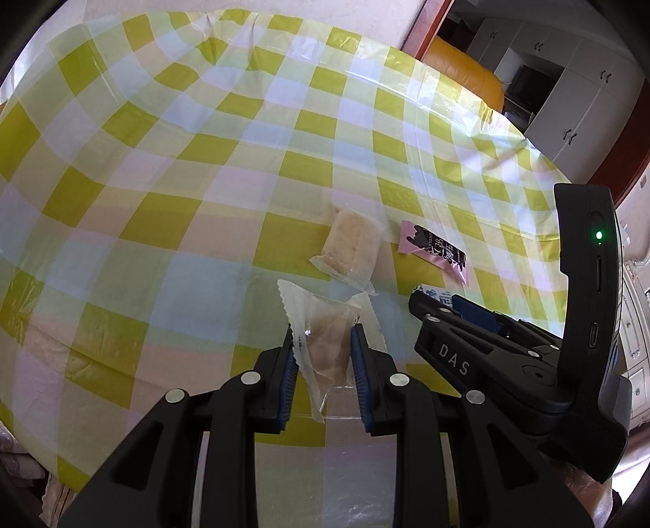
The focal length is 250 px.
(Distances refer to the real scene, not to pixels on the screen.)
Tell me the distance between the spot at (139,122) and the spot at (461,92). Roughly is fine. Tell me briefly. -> Approximately 560 millimeters.
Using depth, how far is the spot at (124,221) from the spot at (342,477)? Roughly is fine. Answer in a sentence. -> They're about 239 millimeters apart.
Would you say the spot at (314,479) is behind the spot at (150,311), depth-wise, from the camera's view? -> No
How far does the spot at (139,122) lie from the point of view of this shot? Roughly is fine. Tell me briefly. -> About 190 millimeters from the camera.
